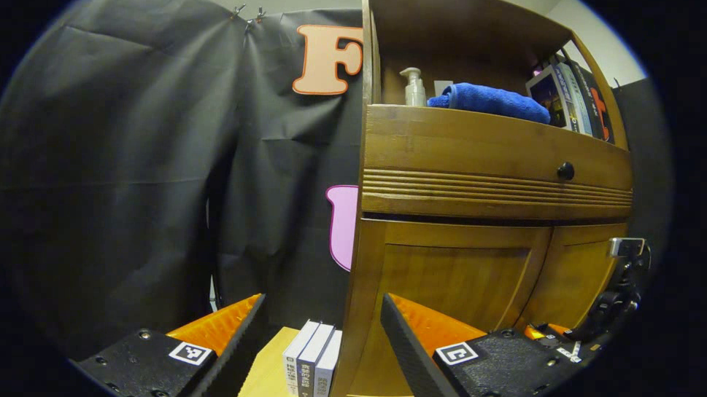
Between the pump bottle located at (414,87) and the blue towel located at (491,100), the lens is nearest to the blue towel.
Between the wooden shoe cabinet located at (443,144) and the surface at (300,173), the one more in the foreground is the wooden shoe cabinet located at (443,144).
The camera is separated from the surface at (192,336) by 7.2 centimetres.
